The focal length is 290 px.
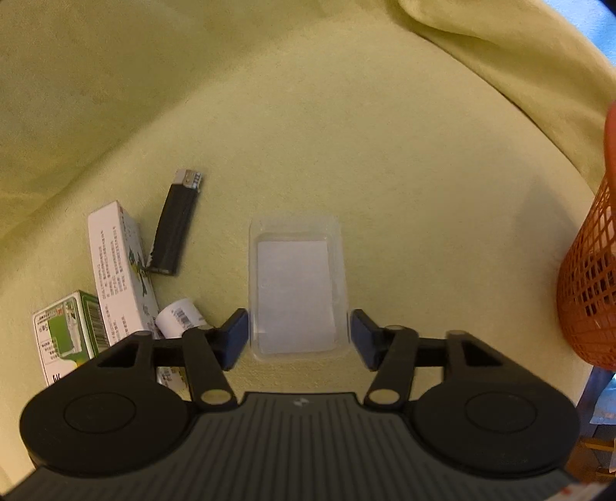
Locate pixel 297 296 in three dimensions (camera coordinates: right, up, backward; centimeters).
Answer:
(-0.4, -2.7, -14.4)

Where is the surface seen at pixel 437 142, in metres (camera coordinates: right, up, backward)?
(0.126, 0.097, -0.239)

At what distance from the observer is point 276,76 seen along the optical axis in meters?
0.254

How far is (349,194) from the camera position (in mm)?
212

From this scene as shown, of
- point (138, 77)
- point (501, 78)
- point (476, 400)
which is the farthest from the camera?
point (501, 78)

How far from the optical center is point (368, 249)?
0.197m

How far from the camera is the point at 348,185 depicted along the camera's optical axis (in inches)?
8.45

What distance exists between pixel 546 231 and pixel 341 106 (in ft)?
0.803

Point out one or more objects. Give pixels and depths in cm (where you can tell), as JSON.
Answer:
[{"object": "black lighter", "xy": [175, 227], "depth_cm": 18.9}, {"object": "green box", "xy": [69, 333], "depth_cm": 13.2}, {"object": "clear plastic blister tray", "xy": [298, 287]}, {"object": "small white roll", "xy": [181, 318], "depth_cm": 15.1}, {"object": "orange basket", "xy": [589, 269]}, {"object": "yellow-green blanket", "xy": [346, 135], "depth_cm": 23.2}]

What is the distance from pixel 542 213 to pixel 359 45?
0.944 feet

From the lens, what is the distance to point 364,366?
0.169 metres

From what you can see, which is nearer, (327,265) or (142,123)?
(327,265)

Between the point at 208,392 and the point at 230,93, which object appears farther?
the point at 230,93

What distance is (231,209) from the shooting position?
0.203 m

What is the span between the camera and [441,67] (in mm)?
294

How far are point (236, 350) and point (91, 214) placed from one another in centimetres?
13.8

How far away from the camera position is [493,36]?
24.2cm

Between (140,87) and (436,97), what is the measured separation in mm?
300
